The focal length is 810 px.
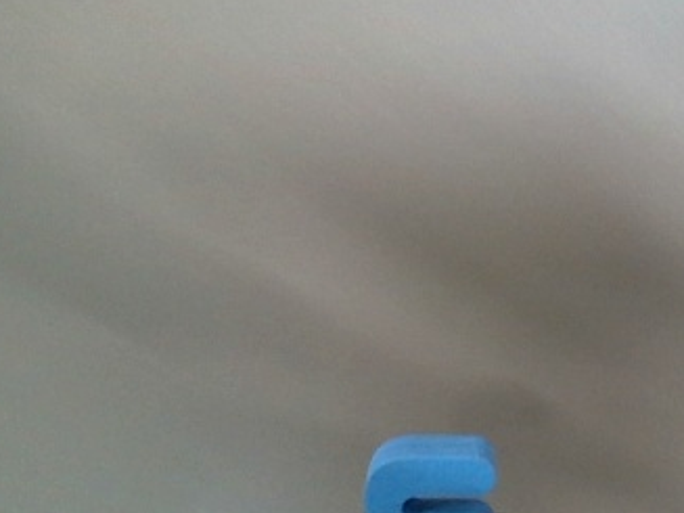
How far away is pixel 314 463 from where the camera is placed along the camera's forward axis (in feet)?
0.796

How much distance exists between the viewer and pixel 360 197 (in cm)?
21.9

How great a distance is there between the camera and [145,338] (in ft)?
0.809

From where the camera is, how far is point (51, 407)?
261 millimetres

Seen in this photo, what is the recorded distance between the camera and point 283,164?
0.729 feet

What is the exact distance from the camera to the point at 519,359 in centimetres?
21.8

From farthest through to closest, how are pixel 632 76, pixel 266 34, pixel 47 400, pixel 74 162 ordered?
pixel 47 400 > pixel 74 162 > pixel 266 34 > pixel 632 76

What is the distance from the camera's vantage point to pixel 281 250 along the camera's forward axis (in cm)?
22.9

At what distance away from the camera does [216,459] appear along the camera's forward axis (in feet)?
0.824

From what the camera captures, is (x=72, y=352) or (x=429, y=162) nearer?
(x=429, y=162)

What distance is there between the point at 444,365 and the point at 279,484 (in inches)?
2.54

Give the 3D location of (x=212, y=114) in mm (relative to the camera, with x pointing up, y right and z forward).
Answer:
(38, -34, 224)

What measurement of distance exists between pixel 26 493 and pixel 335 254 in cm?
13.1

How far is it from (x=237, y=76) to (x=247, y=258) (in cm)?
4.9

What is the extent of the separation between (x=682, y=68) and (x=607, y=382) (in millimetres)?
85

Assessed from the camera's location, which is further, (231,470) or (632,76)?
(231,470)

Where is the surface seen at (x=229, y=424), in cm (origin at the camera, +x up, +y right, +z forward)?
(-4.9, -3.2, 24.7)

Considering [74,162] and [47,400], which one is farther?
[47,400]

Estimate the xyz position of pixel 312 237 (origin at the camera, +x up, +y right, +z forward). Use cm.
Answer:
(0.5, -0.7, 22.5)

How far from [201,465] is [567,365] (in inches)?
4.50

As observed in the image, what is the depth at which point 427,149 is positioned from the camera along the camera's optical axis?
21.1 centimetres

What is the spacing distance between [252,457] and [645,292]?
125mm

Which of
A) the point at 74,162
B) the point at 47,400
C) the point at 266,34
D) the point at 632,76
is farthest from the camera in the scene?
the point at 47,400
